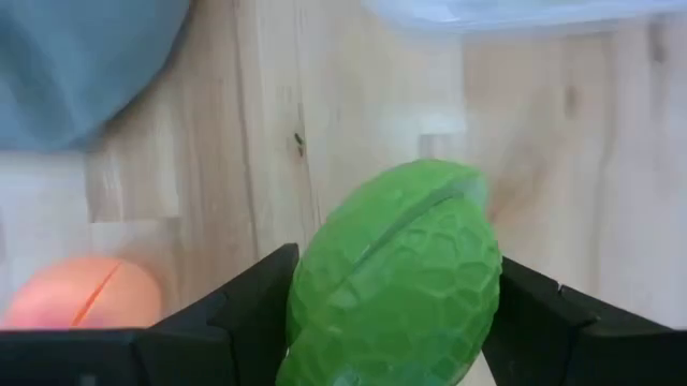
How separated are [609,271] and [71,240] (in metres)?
0.246

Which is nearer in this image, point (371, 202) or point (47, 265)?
point (371, 202)

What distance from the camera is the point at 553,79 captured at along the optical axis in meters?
0.148

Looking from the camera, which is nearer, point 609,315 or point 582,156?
point 609,315

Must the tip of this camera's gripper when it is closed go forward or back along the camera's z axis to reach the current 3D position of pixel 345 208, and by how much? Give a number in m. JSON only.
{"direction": "back", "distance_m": 0.035}

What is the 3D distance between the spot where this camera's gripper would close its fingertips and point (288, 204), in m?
0.062

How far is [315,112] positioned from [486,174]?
80 mm

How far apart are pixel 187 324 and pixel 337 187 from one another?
103 mm

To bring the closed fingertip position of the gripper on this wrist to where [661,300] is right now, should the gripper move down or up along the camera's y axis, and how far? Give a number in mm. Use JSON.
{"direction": "down", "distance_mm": 28}

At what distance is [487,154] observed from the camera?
0.152 metres

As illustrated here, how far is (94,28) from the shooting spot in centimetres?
12.5

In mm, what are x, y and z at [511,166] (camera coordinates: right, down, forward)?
(73, -12, 151)

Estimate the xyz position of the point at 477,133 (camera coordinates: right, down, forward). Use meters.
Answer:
(0.058, -0.027, 0.151)

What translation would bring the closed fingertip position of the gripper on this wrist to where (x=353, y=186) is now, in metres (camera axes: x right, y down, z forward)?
(-0.007, -0.022, 0.046)

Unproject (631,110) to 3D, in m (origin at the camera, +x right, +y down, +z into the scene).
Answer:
(0.122, -0.036, 0.147)

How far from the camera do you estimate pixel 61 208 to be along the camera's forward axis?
16.2 centimetres

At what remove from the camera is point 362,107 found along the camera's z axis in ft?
0.502

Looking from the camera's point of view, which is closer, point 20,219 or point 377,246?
point 377,246

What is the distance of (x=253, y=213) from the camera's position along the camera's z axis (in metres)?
0.158

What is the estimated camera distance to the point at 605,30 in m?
0.146

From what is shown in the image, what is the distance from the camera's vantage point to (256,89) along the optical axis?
155 mm

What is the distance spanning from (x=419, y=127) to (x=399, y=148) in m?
0.012

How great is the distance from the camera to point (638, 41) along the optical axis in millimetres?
146

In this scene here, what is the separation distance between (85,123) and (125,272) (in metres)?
0.063

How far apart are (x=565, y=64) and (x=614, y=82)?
2.2cm
